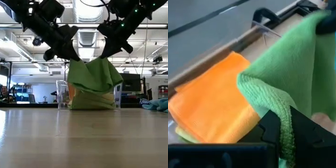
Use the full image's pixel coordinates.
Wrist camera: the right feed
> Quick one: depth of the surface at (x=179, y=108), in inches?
Somewhere near 9 inches.
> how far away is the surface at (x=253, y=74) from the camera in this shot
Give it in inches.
It's roughly 5 inches from the lens.
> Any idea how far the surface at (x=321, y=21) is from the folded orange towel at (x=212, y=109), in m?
roughly 0.19 meters
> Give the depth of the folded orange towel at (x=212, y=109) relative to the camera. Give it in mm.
241 millimeters from the camera.
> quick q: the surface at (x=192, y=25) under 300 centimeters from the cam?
Yes
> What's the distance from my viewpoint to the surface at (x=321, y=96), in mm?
About 173 millimeters.
